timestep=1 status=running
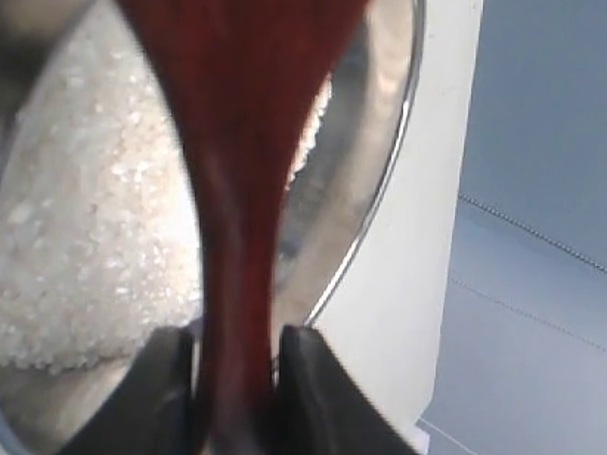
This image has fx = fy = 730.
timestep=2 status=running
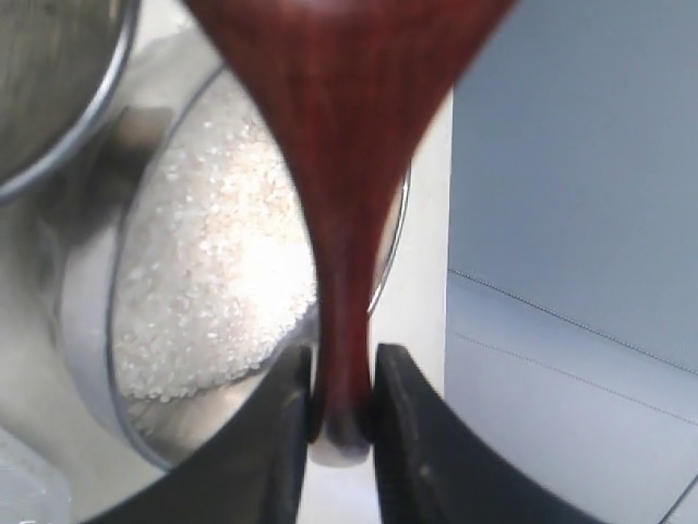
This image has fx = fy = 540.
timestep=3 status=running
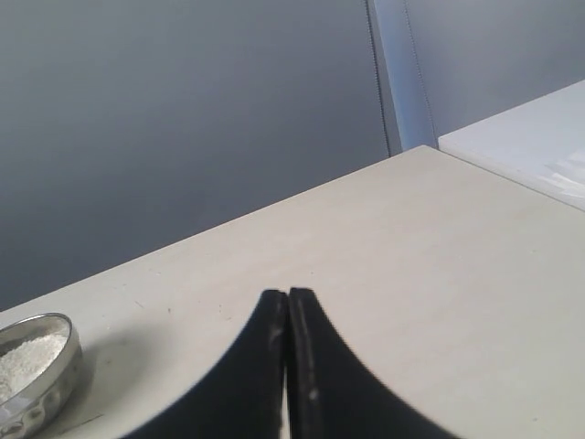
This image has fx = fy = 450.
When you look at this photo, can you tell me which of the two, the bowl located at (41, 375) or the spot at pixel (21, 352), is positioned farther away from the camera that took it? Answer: Ranking the bowl located at (41, 375) and the spot at pixel (21, 352) by depth, the farther comes out as the spot at pixel (21, 352).
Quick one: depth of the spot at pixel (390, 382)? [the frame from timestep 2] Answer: The spot at pixel (390, 382) is at a depth of 9.7 centimetres.
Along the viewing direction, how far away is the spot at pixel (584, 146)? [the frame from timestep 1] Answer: From where the picture was taken, the spot at pixel (584, 146) is about 79.6 centimetres away.
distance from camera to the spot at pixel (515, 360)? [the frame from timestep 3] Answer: From where the picture was taken, the spot at pixel (515, 360) is about 33.3 centimetres away.
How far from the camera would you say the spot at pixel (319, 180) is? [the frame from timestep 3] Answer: Relative to the camera, the spot at pixel (319, 180) sits at a depth of 103.3 centimetres.
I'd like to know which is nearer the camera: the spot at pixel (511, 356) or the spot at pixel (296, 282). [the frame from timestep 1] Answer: The spot at pixel (511, 356) and the spot at pixel (296, 282) differ in depth, and the closer of them is the spot at pixel (296, 282).
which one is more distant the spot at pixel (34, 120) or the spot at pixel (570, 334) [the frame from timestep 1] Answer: Between the spot at pixel (34, 120) and the spot at pixel (570, 334), the more distant from the lens is the spot at pixel (570, 334).
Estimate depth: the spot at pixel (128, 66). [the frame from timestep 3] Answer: The scene depth at the spot at pixel (128, 66) is 83.7 centimetres.
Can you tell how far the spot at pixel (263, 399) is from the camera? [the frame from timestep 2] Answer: Seen from the camera, the spot at pixel (263, 399) lies at a depth of 9.0 centimetres.
